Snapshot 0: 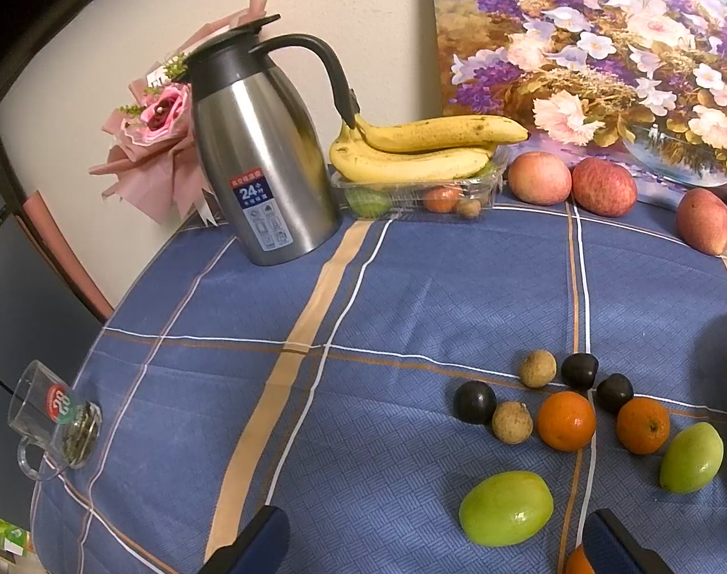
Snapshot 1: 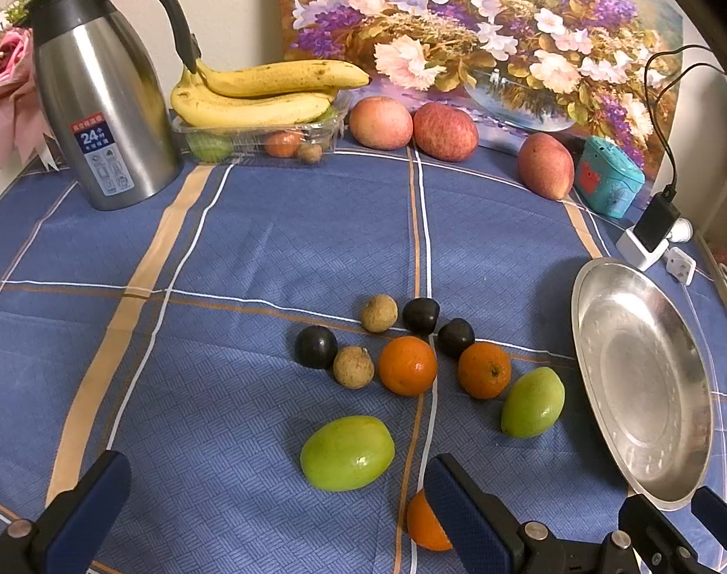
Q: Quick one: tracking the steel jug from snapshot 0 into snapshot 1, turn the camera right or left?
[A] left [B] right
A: [A]
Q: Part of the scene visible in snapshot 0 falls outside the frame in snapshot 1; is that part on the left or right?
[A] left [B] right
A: [A]
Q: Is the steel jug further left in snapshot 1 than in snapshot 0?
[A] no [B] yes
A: [B]
